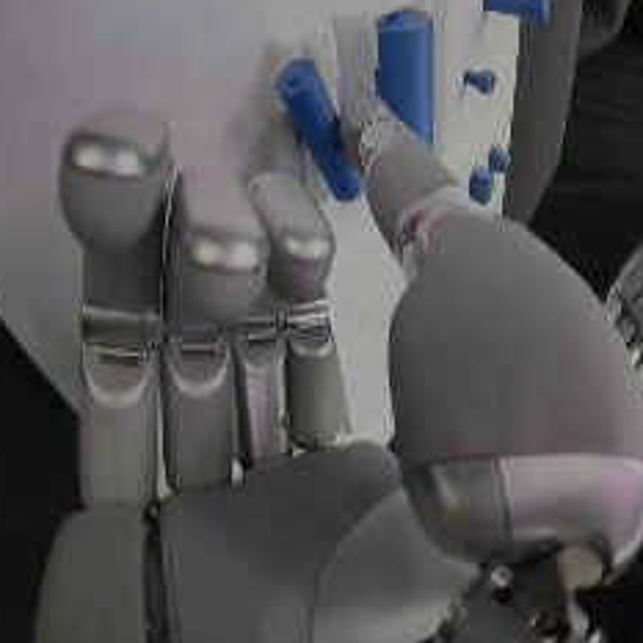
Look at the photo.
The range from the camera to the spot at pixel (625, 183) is 44.8 in.
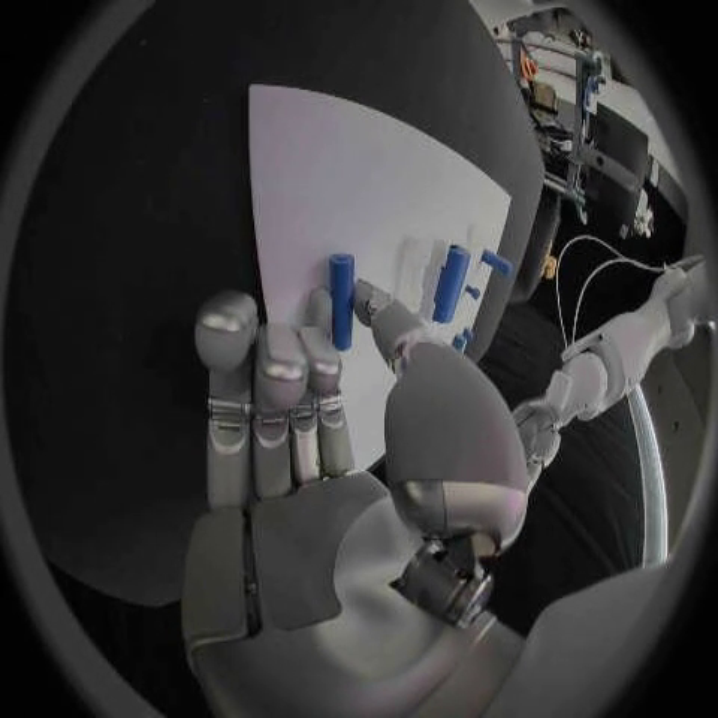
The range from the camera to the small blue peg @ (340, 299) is 4.7 in.
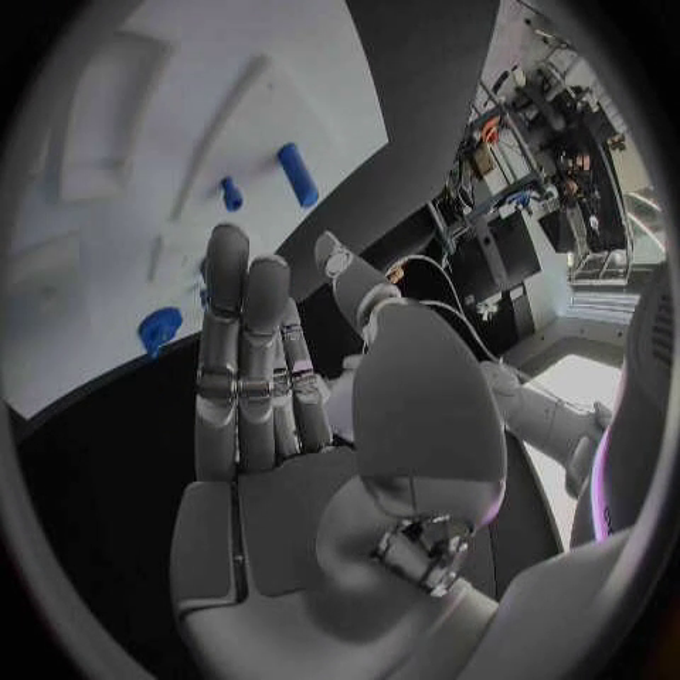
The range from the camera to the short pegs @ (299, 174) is 4.4 in.
